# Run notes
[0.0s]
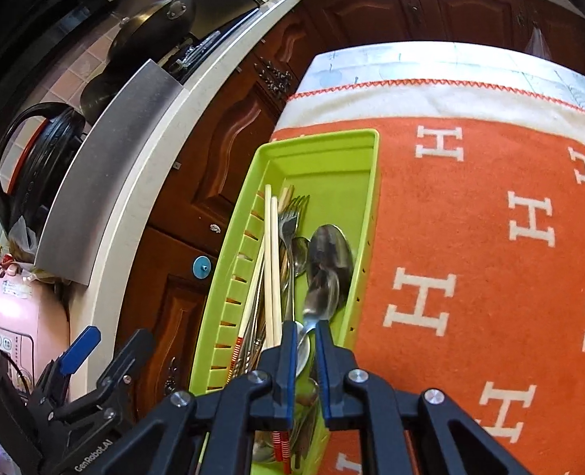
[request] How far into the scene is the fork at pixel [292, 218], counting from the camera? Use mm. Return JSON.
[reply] {"answer_mm": 211}
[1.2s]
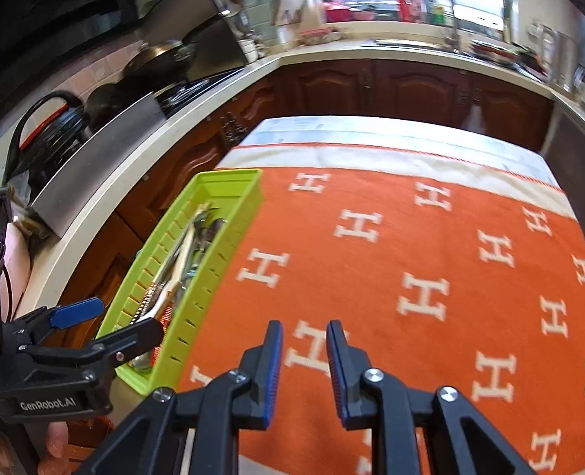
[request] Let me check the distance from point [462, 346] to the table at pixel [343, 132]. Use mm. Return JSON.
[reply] {"answer_mm": 409}
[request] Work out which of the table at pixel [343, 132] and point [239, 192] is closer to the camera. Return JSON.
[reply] {"answer": "point [239, 192]"}
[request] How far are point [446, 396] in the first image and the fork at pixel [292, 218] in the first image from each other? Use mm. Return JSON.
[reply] {"answer_mm": 175}
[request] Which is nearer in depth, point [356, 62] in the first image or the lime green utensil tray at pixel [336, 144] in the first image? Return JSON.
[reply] {"answer": "lime green utensil tray at pixel [336, 144] in the first image"}
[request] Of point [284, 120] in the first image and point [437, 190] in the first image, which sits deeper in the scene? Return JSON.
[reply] {"answer": "point [284, 120] in the first image"}
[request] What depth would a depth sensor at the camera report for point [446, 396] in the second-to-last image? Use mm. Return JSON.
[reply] {"answer_mm": 56}
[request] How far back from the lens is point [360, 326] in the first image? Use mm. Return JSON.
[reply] {"answer_mm": 169}
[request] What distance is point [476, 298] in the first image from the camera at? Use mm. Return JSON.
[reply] {"answer_mm": 135}
